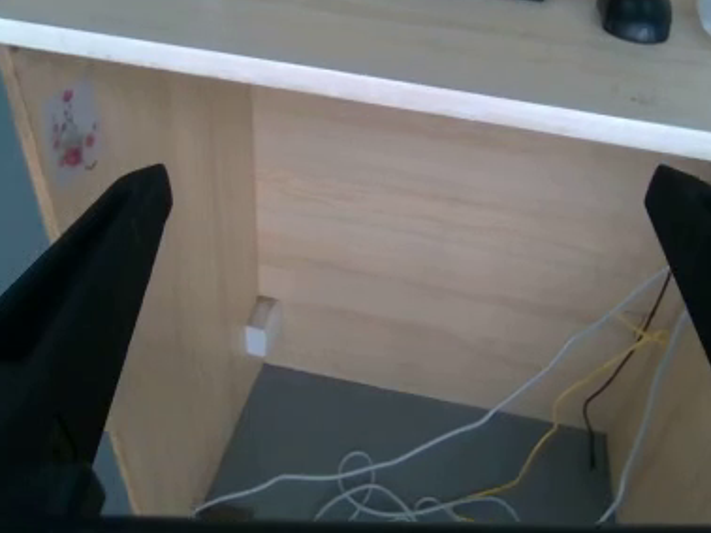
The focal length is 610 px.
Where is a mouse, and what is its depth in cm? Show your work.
Pixel: (634, 2)
Endpoints: (600, 13), (670, 13)
Span in the image = 670 - 600 = 70 px
Real span ~ 4.9 cm
Depth = focal length * real span / span in the image = 610 * 4.9 / 70 = 42.7 cm
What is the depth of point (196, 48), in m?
0.392
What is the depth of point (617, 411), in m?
1.083
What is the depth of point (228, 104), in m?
0.802
